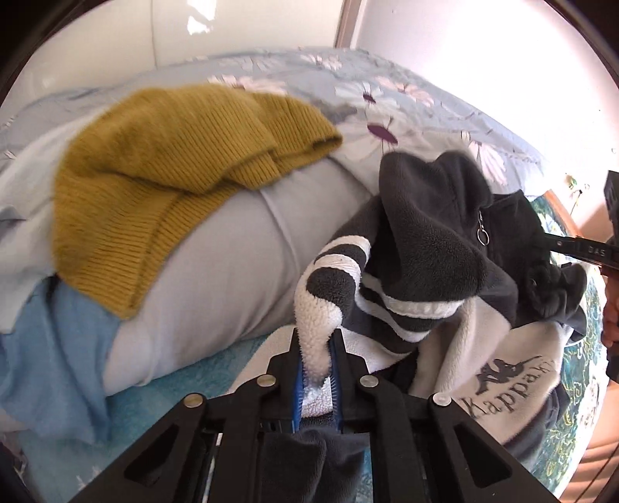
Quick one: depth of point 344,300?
11.3 centimetres
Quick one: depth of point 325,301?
11.1 centimetres
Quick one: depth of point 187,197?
18.7 centimetres
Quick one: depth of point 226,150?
17.8 centimetres
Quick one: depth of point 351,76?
46.1 centimetres
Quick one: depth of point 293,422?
6.3 centimetres
